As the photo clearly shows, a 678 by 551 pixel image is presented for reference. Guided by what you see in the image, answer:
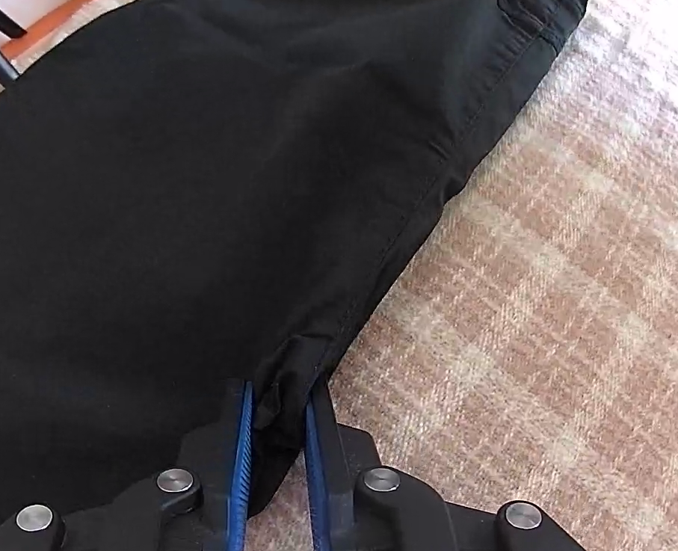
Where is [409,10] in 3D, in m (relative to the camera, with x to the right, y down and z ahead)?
(0.036, -0.123, 0.189)

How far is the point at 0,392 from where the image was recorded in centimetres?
12.5

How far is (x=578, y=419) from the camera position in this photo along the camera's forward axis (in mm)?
119

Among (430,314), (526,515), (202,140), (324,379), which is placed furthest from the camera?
(202,140)

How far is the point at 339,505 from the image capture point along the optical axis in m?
0.074

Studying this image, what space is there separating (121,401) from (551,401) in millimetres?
127

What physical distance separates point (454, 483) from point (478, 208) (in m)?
0.092

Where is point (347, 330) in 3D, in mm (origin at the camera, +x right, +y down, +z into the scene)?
(2, 15, 123)

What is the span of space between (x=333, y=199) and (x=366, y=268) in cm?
2.8

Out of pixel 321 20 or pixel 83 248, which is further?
pixel 321 20

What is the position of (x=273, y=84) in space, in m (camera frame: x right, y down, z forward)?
(-0.026, -0.080, 0.180)

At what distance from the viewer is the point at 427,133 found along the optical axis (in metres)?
0.156

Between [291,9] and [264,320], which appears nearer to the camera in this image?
[264,320]

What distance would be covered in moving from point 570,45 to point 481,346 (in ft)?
0.604

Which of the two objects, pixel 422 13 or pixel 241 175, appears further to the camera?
pixel 422 13

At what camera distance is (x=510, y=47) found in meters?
0.180

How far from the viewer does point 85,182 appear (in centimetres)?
16.9

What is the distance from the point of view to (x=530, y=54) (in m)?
0.180

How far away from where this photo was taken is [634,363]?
4.92 inches

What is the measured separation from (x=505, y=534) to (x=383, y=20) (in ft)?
0.660

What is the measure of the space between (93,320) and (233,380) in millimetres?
56

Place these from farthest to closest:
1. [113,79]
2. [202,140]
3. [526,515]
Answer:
[113,79] → [202,140] → [526,515]

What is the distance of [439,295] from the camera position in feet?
0.464
